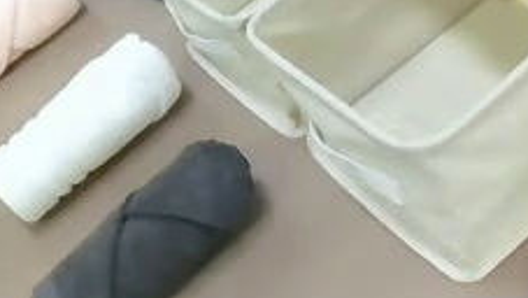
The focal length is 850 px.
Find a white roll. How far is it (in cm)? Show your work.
Location: (124, 89)
Endpoints: (56, 95), (108, 158)
Span in the image = sqrt((108 - 56)**2 + (158 - 95)**2) = 82 px
True span ~ 8.0 cm
Depth = focal length * true span / span in the image = 850 * 8.0 / 82 = 82.9 cm
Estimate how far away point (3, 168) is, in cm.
80.2
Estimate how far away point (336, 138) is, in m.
0.597
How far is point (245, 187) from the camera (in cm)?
67.7
